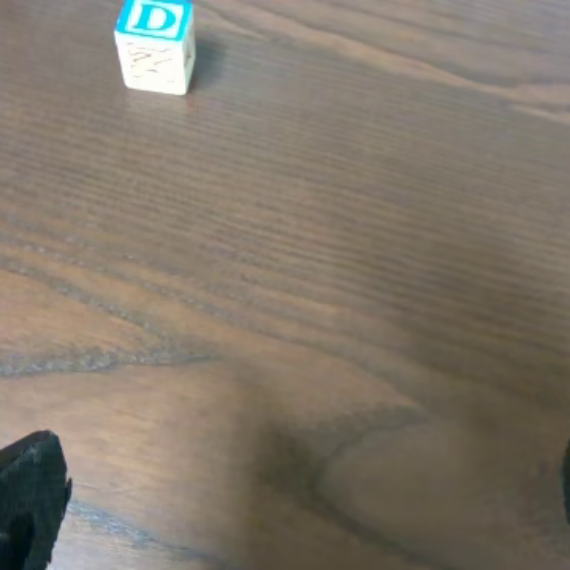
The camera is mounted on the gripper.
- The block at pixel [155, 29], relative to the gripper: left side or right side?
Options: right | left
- left
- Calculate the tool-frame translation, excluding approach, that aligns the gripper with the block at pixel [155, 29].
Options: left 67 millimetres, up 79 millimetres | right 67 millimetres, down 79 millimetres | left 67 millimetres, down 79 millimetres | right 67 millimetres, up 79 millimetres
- left 67 millimetres, up 79 millimetres
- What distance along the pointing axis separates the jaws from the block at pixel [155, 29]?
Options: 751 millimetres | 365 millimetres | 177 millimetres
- 177 millimetres
